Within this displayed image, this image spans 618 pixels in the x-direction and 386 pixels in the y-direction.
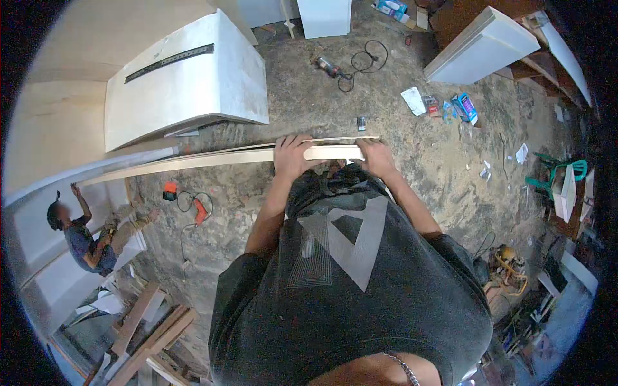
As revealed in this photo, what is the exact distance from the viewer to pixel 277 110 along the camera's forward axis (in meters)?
1.267

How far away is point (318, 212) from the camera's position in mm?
401

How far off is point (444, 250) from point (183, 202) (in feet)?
6.090

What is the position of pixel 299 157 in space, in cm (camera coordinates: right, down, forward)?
(-1.9, -9.5, 50.2)

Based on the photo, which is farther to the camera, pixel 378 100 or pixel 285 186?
pixel 378 100

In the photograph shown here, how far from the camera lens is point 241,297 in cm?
26.8

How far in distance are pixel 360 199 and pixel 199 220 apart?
1.596 m

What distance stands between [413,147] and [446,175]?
0.389 metres

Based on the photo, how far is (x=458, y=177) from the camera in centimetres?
124.4

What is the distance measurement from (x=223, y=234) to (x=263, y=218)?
1.330 meters

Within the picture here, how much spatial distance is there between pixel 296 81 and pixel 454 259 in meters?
1.331

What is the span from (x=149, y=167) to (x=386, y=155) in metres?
1.066

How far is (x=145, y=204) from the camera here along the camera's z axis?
1.579m

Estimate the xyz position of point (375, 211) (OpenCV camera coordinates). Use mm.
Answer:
(127, 32, 352)

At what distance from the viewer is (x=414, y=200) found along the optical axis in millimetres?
421

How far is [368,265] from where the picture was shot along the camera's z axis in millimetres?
228

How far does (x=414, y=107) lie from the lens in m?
1.164

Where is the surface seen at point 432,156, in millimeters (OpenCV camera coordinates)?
(942, -287, 1250)

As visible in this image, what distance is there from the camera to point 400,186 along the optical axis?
0.446 m
